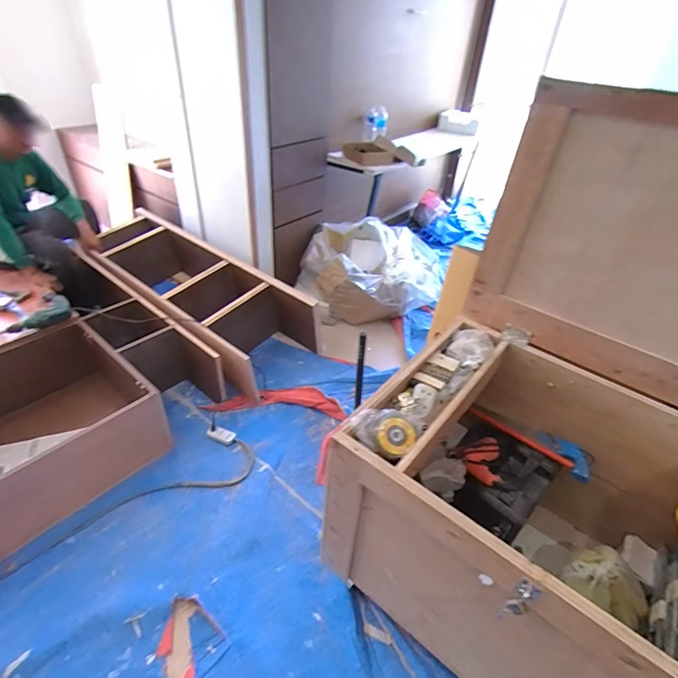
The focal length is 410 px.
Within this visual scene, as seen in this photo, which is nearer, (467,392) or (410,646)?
(467,392)

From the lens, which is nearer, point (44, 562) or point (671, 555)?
point (671, 555)

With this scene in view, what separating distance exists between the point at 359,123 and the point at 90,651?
2.766 meters

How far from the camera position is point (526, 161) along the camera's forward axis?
3.470 feet

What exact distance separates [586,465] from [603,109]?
924 millimetres

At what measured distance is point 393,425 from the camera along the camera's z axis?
3.187 ft

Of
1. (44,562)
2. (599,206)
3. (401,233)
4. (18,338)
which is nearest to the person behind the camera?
(599,206)

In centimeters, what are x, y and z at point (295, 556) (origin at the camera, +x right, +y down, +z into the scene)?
(-14.9, 74.6, 141.1)

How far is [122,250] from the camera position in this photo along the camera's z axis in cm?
253.4

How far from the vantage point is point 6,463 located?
5.486 ft

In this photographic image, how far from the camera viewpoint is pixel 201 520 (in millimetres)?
1499

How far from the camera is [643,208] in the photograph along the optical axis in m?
0.975

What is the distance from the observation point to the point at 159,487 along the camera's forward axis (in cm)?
161.4

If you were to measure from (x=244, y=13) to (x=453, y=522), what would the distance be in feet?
5.918

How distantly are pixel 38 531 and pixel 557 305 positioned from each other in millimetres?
1841

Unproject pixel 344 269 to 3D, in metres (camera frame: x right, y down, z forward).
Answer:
(0.030, -0.375, 2.225)

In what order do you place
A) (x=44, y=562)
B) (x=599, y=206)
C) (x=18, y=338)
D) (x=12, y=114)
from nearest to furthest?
(x=599, y=206) < (x=44, y=562) < (x=18, y=338) < (x=12, y=114)

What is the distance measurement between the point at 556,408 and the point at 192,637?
4.206 feet

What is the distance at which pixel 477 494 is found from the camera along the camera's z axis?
3.820 feet

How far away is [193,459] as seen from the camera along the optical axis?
1680mm

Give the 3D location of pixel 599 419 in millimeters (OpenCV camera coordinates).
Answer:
(746, 231, 1177)

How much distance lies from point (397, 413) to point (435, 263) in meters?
1.934

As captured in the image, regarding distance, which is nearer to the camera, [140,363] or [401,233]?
[140,363]
